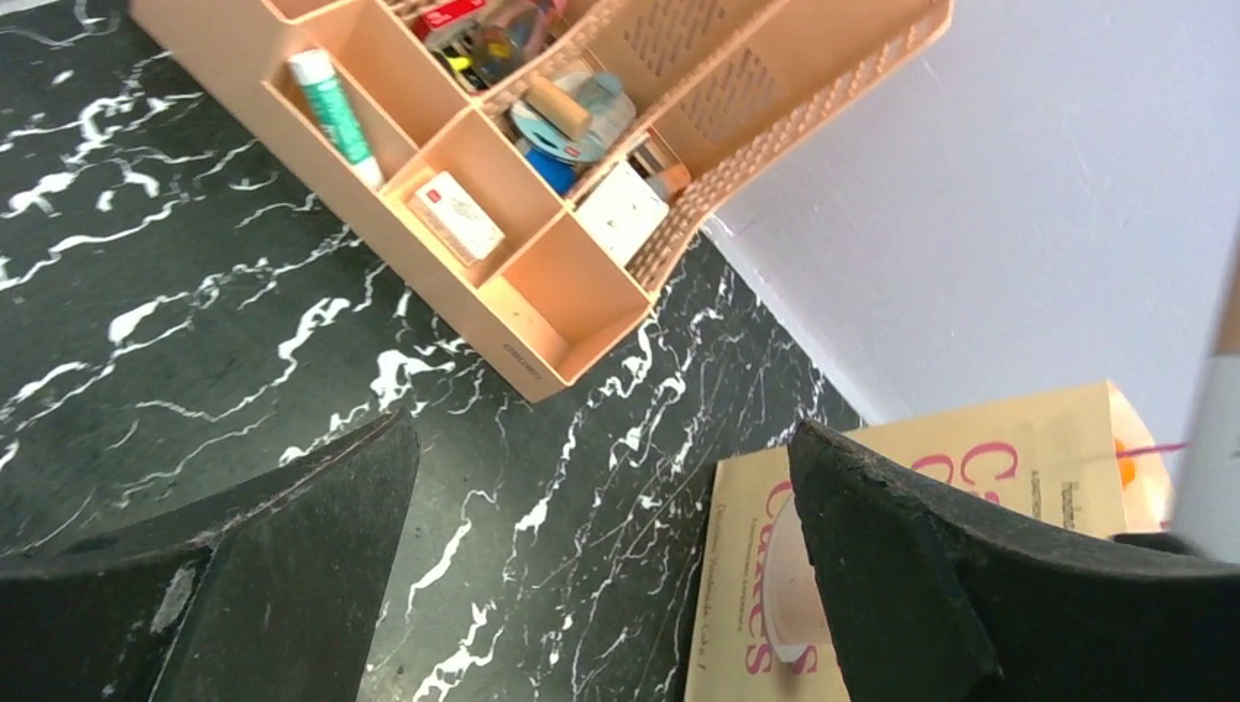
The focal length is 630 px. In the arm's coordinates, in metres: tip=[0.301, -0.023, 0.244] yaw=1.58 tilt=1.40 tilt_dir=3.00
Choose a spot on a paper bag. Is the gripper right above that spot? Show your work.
Paper bag: pixel (1022, 452)
Spot straight below the gripper: (304, 560)
Offset right in the picture ≈ 0.293 m
Offset up in the picture ≈ 0.057 m
Picture right, in the arm's axes = (cos(yaw), sin(yaw)) = (cos(1.58), sin(1.58)) = (-0.009, 1.000)
Picture up, in the arm's axes = (-sin(yaw), cos(yaw)) = (-1.000, -0.009)
Move = offset right · picture right + offset up · picture up = 0.293 · (-0.009, 1.000) + 0.057 · (-1.000, -0.009) = (-0.060, 0.292) m
Goal = tip + move = (0.301, -0.023) + (-0.060, 0.292) = (0.241, 0.269) m
Distance to move = √((-0.060)² + 0.292²) = 0.298 m
Lined up (within 0.02 m)? 0.298 ≥ 0.02, so no
